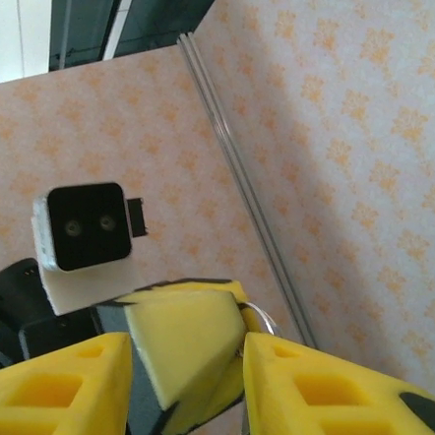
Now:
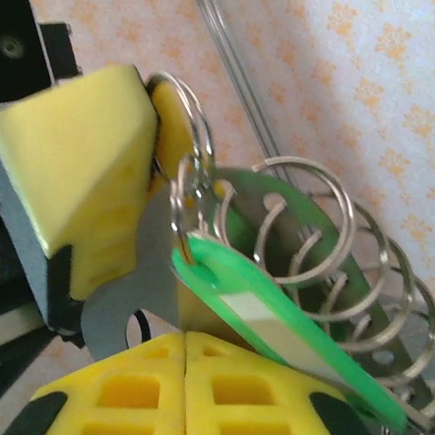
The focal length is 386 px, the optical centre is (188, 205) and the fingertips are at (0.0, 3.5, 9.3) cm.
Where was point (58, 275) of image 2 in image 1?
[162, 420]
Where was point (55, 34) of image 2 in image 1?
[133, 206]
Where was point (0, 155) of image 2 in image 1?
[133, 337]
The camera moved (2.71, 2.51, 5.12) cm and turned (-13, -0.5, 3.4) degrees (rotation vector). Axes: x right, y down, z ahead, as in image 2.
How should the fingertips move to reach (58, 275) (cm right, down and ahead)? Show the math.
Same point in image 1: (162, 420)
Lens distortion: small
Without the rotation = (162, 420) rotated by (13, 0.5, -3.4) degrees = (177, 317)
Disparity in x = 177 - 58 = 119 px
Pixels from centre = 177 - 188 = -11 px
Depth = (focal length * move right - pixels from centre * move ahead) / disparity = (386 * 2.71 - (-11) * 5.12) / 119 = (1046.06 - (-56.32)) / 119 = 1102.38 / 119 = 9.3 cm
Right of the camera = (x - centre x) * depth / focal length = (58 - 188) * 9.3 / 386 = -3.1 cm
Down from the camera = (y - centre y) * depth / focal length = (275 - 205) * 9.3 / 386 = 1.7 cm
From the fingertips = (right, down, depth) - fingertips = (-3.1, 1.7, 9.3) - (0.0, 3.5, 9.3) = (-3.1, -1.8, 0.0) cm
If I closed now, would that point be between the fingertips? maybe
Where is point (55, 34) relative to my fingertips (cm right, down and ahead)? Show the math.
Same point in image 1: (133, 206)
Lens distortion: small
Without the rotation = (133, 206) rotated by (13, 0.5, -3.4) degrees = (133, 120)
Disparity in y = 120 - 34 = 86 px
Pixels from centre = 120 - 205 = -85 px
Depth = (focal length * move down - pixels from centre * move ahead) / disparity = (386 * 2.51 - (-85) * 5.12) / 86 = (968.86 - (-435.2)) / 86 = 1404.06 / 86 = 16.3 cm
Right of the camera = (x - centre x) * depth / focal length = (55 - 188) * 16.3 / 386 = -5.6 cm
Down from the camera = (y - centre y) * depth / focal length = (34 - 205) * 16.3 / 386 = -7.2 cm
From the fingertips = (right, down, depth) - fingertips = (-5.6, -7.2, 16.3) - (0.0, 3.5, 9.3) = (-5.6, -10.7, 7.0) cm
If I closed now, would that point be between the fingertips? no
